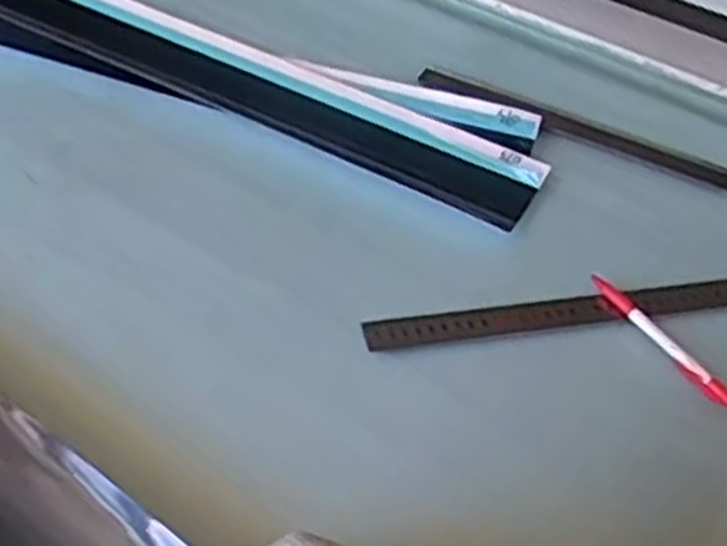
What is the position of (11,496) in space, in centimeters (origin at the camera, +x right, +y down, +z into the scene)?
(-20.2, 12.8, 53.9)

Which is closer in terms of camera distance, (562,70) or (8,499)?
(8,499)

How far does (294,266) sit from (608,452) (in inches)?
10.16

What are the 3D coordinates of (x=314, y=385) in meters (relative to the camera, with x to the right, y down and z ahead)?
(-0.034, 0.078, 0.661)

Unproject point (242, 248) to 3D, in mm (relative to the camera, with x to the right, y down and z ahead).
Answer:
(-92, -19, 726)

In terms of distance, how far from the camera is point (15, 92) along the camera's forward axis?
2.662ft

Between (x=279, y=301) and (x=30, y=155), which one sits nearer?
(x=279, y=301)

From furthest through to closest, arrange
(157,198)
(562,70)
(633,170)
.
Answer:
(562,70) > (633,170) > (157,198)

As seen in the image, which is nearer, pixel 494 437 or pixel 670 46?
pixel 494 437

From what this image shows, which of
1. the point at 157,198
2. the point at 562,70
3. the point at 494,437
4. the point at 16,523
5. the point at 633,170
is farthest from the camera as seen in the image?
the point at 562,70

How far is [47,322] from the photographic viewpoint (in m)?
0.685

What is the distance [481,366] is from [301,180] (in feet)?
0.720

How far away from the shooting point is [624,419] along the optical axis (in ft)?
2.195

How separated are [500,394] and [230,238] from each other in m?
0.235

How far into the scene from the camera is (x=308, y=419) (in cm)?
65.6

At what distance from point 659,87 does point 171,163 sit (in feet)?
1.668

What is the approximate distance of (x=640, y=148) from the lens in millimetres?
888

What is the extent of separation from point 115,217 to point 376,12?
439mm

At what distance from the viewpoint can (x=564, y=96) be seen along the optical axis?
100.3 cm

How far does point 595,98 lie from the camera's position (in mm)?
996

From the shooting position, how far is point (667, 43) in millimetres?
1078

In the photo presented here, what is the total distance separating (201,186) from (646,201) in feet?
1.289

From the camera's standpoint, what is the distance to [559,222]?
33.29 inches
